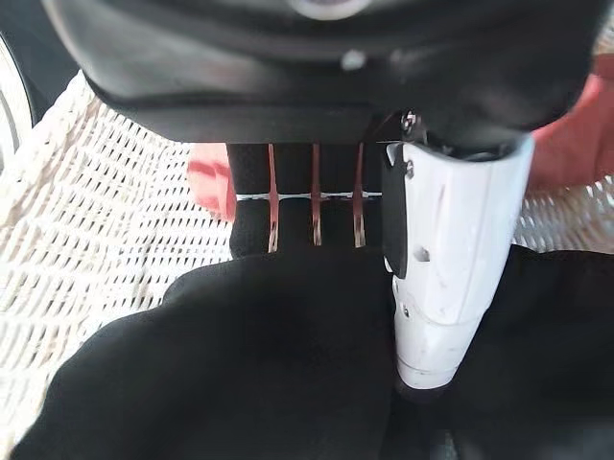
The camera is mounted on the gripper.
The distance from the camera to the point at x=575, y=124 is 0.210 m.
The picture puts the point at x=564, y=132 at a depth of 0.210 m.
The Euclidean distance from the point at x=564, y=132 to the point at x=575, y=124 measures 0.009 m.
